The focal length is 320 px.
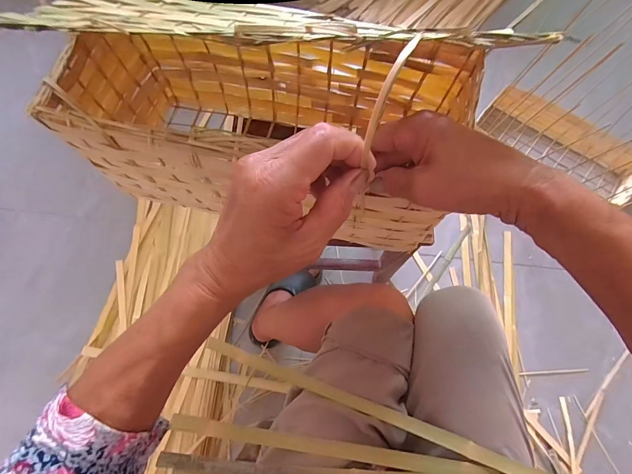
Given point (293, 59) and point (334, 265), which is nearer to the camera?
point (293, 59)

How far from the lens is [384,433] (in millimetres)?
339

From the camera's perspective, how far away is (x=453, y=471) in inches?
12.25

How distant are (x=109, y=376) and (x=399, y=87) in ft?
1.445

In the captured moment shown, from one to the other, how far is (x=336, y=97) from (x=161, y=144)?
0.897 feet

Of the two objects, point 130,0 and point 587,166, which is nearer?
point 130,0

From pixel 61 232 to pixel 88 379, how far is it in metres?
0.871

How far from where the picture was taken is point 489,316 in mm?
348

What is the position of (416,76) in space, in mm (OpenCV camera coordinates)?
(127, -203, 408)

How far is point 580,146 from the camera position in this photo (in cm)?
99.3

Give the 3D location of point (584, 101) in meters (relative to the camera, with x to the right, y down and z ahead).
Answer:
(0.829, -0.418, 1.001)

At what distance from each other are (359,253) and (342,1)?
925mm

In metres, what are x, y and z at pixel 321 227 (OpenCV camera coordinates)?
(0.004, -0.006, 0.210)

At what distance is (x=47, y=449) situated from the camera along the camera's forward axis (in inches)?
7.89

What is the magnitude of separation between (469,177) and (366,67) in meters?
0.267

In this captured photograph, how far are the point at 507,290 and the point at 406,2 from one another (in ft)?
3.215

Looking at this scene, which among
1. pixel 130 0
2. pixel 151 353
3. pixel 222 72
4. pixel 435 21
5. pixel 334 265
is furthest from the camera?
pixel 435 21

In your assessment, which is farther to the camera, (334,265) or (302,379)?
(334,265)

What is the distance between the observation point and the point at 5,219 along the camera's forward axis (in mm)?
872

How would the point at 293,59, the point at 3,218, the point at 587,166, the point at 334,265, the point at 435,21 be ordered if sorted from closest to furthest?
the point at 293,59 → the point at 334,265 → the point at 3,218 → the point at 587,166 → the point at 435,21

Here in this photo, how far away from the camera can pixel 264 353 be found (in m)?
0.762

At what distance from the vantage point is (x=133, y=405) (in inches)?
8.42

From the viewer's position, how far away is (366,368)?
1.187ft
